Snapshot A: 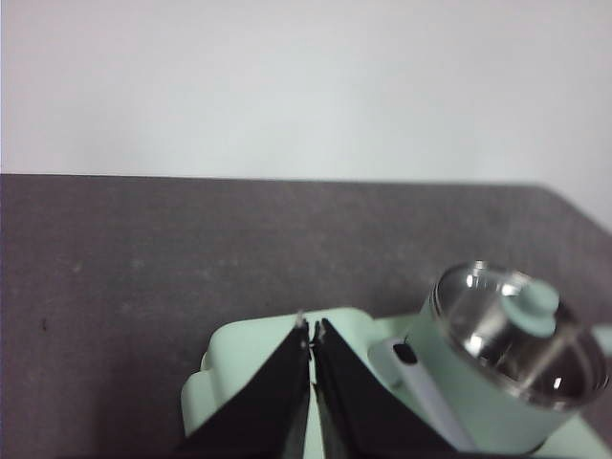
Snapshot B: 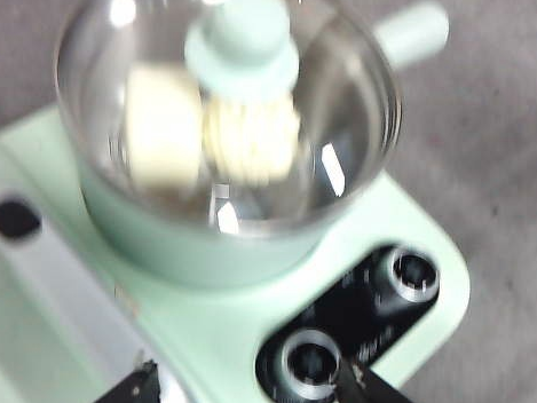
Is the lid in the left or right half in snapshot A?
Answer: right
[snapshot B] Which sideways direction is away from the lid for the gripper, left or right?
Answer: right
